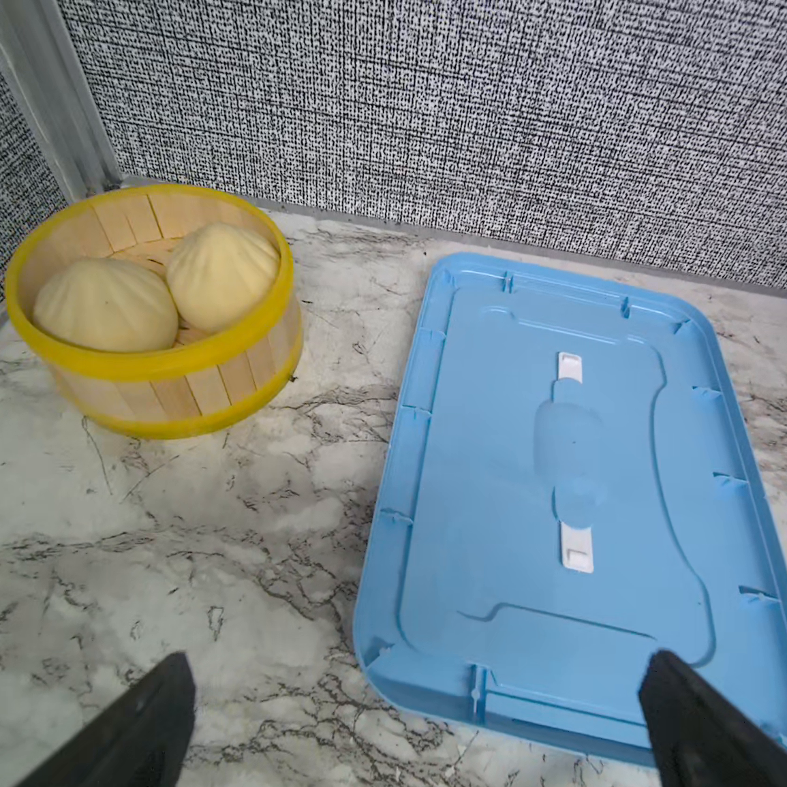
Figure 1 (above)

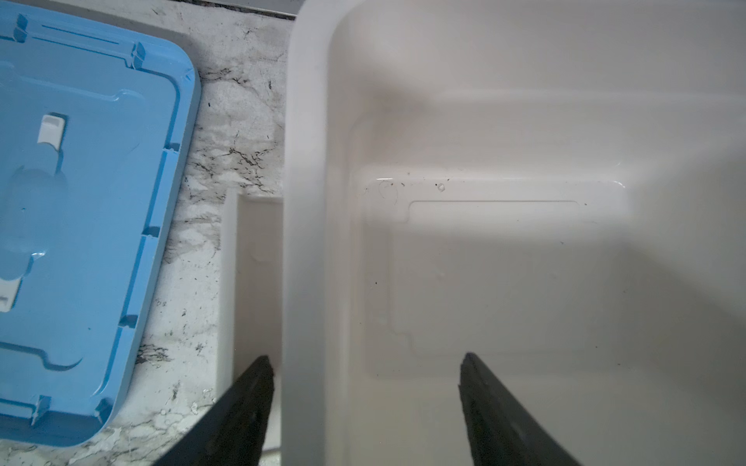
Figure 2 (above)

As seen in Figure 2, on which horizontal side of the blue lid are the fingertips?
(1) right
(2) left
1
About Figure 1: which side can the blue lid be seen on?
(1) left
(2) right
2
